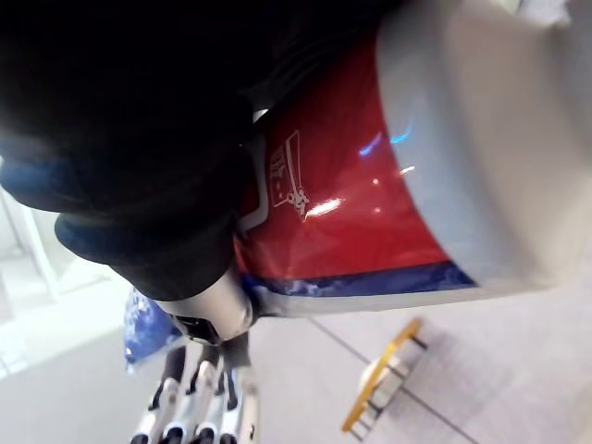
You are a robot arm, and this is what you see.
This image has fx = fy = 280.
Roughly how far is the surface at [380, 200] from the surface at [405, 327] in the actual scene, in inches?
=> Roughly 25.2 inches
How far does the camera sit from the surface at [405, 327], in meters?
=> Roughly 0.610 meters
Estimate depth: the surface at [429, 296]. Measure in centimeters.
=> Roughly 6.5 centimeters
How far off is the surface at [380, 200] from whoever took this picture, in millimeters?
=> Roughly 55 millimeters
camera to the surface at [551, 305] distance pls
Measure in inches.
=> Roughly 16.4 inches
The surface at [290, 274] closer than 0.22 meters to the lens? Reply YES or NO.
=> YES
